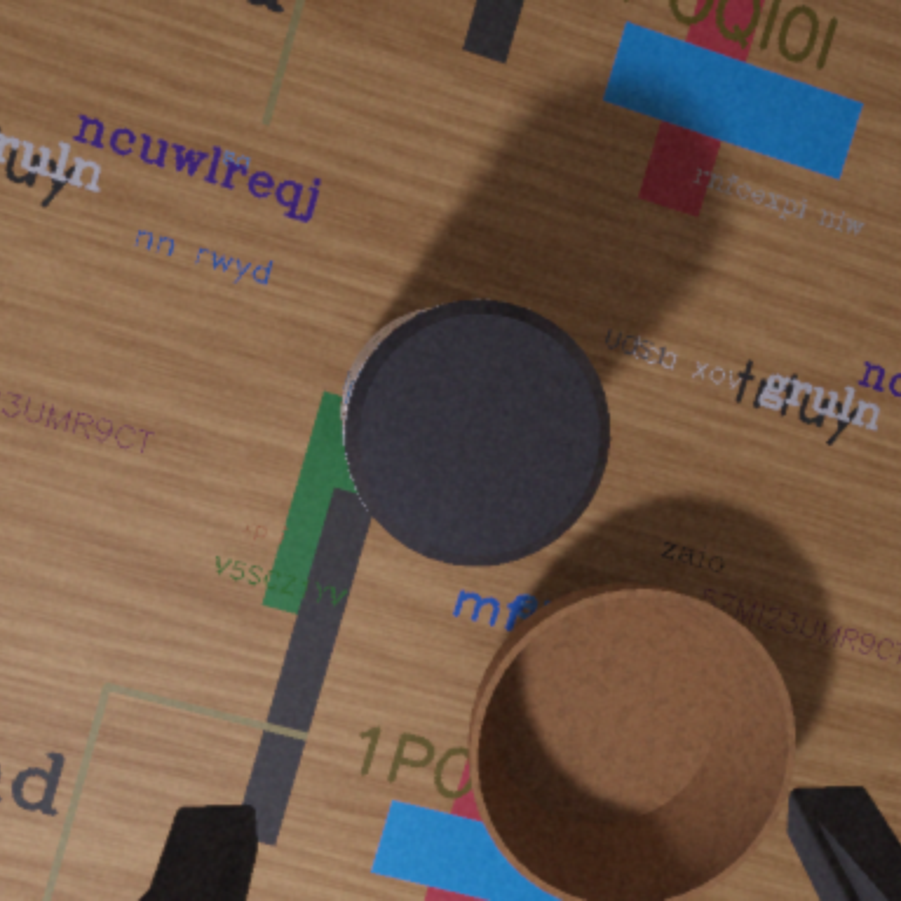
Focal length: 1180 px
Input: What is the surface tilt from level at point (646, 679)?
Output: 0 deg
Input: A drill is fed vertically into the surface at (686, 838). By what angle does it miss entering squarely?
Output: 75 deg
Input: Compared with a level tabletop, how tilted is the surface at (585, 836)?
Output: 68 deg
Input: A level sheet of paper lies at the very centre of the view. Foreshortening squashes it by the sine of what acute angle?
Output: 82 deg
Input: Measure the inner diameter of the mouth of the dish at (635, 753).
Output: 10.8 cm
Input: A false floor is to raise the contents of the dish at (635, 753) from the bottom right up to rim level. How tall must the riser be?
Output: 4.4 cm
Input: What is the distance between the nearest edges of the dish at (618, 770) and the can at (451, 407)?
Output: 3.6 cm
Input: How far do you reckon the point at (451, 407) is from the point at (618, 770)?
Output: 19.5 cm
